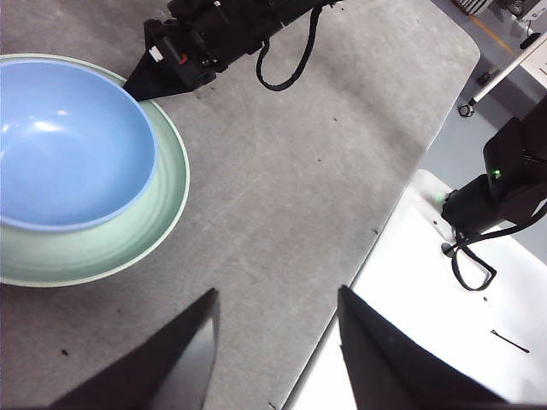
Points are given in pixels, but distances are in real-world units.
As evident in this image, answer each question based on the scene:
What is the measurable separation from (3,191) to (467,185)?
1.538ft

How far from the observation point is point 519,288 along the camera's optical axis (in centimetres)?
50.3

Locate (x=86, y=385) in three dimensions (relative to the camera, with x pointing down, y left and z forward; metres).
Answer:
(0.034, 0.036, 0.073)

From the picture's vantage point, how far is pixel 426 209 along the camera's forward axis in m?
0.498

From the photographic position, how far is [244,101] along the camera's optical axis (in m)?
0.453

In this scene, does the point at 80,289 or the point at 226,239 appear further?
the point at 226,239

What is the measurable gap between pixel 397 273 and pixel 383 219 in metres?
0.068

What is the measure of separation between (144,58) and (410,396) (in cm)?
33.6

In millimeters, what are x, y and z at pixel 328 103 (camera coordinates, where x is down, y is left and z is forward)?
(-136, -65, 520)

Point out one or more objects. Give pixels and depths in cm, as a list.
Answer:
- green plate [129,243]: 29.3 cm
- blue bowl [64,141]: 30.6 cm

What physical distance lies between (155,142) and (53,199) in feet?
0.278

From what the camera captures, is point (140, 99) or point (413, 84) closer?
point (140, 99)

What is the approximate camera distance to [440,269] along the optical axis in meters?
0.457

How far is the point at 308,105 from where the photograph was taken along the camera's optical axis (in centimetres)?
50.1

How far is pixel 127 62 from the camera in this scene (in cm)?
40.5

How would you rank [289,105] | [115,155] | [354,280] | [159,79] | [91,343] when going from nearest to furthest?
[91,343], [115,155], [159,79], [354,280], [289,105]

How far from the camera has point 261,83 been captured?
48.0 cm

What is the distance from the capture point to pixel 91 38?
1.313 ft
